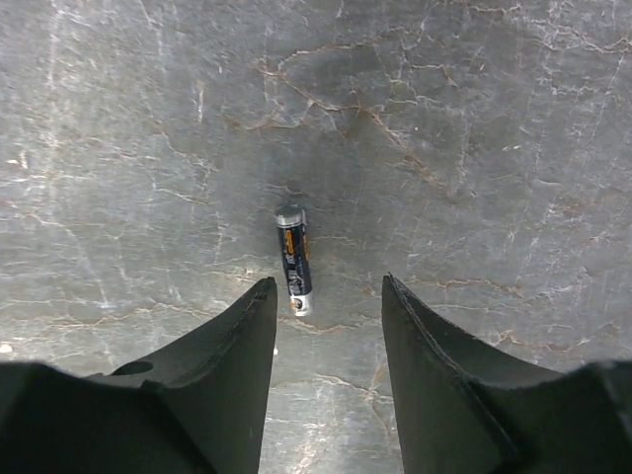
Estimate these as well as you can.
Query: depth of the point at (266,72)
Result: Approximately 13.5 centimeters.
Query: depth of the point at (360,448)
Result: Approximately 21.6 centimeters.
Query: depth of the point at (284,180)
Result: Approximately 15.1 centimeters.
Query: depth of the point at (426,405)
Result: Approximately 7.9 centimeters.
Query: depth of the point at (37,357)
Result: Approximately 16.5 centimeters.
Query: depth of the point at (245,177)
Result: Approximately 14.8 centimeters.
